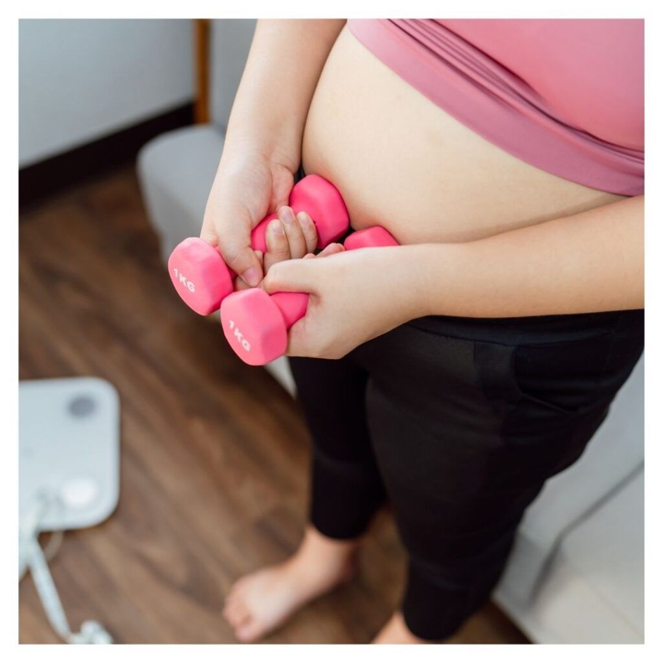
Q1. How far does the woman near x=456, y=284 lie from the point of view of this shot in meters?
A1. 1.49 meters

